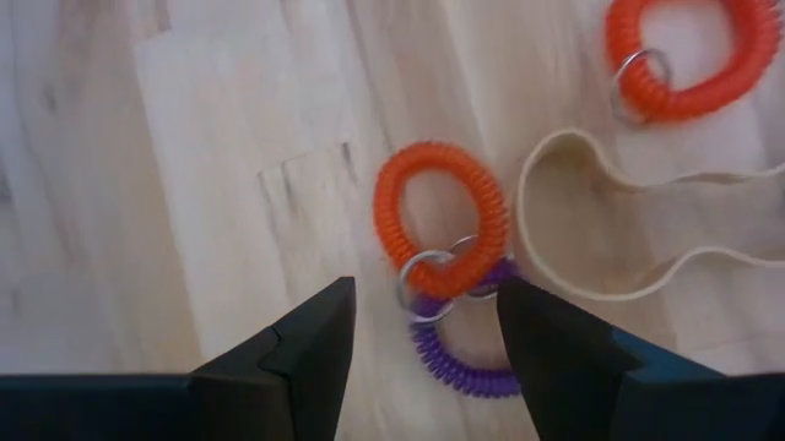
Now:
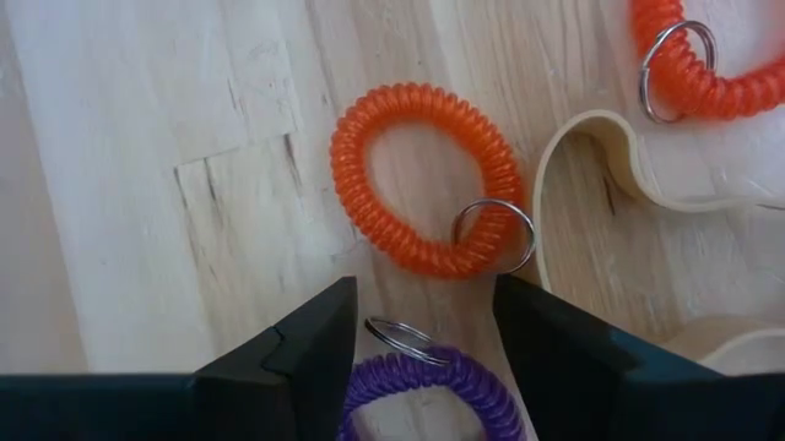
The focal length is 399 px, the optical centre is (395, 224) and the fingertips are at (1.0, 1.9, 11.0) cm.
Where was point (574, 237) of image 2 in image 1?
[568, 213]
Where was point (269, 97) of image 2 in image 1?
[331, 115]
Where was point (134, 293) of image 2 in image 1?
[230, 270]
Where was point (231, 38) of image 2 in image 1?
[301, 72]
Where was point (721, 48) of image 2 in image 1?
[679, 64]
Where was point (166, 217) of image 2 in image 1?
[253, 209]
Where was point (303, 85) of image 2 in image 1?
[357, 106]
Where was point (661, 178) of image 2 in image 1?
[635, 166]
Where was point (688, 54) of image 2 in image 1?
[647, 74]
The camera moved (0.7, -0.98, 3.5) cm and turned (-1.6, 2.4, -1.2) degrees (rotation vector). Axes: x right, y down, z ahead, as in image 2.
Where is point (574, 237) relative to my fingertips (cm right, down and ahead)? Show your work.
Match in image 1: (568, 213)
Lens distortion: small
Corrected for the turn = (568, 213) rotated by (1.6, -2.4, 1.2) degrees = (549, 206)
Parallax in y = 206 - 237 = -31 px
Pixels from centre = 206 - 224 = -18 px
Depth = (focal length * move down - pixels from centre * move ahead) / parallax = (399 * (-0.98) - (-18) * 3.5) / (-31) = (-391.02 - (-63)) / (-31) = -328.02 / (-31) = 10.6 cm
Right of the camera = (x - centre x) * depth / focal length = (574 - 395) * 10.6 / 399 = 4.8 cm
Down from the camera = (y - centre y) * depth / focal length = (237 - 224) * 10.6 / 399 = 0.3 cm
Offset = (right, down, depth) - fingertips = (4.8, 0.3, 10.6) - (1.0, 1.9, 11.0) = (3.8, -1.6, -0.4) cm
Would closing now pinch that exact spot? maybe
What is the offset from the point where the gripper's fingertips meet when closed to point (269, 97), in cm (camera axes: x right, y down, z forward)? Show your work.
Match in image 1: (331, 115)
Lens distortion: small
Corrected for the turn = (331, 115) rotated by (1.6, -2.4, 1.2) degrees = (316, 101)
Parallax in x = 316 - 269 = 47 px
Pixels from centre = 316 - 395 = -79 px
Depth = (focal length * move right - pixels from centre * move ahead) / parallax = (399 * 0.7 - (-79) * 3.5) / 47 = (279.3 - (-276.5)) / 47 = 555.8 / 47 = 11.8 cm
Right of the camera = (x - centre x) * depth / focal length = (269 - 395) * 11.8 / 399 = -3.7 cm
Down from the camera = (y - centre y) * depth / focal length = (97 - 224) * 11.8 / 399 = -3.8 cm
Offset = (right, down, depth) - fingertips = (-3.7, -3.8, 11.8) - (1.0, 1.9, 11.0) = (-4.7, -5.7, 0.8) cm
Would closing now pinch that exact spot? no
